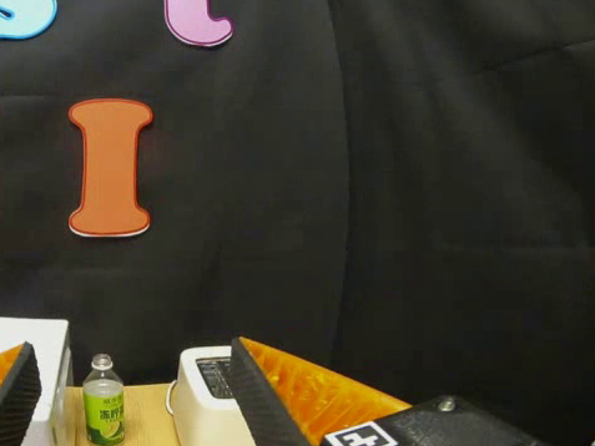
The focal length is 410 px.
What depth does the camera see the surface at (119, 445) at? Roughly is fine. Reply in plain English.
Estimated at 48 centimeters.

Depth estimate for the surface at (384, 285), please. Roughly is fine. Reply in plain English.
87 centimeters, roughly.

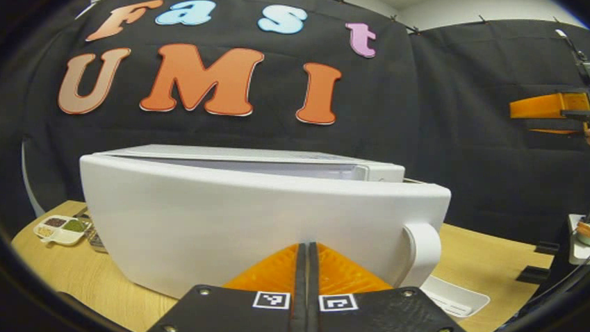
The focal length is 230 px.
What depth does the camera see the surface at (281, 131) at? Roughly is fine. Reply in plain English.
Estimated at 73 centimeters.

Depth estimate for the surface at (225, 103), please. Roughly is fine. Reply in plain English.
66 centimeters, roughly.

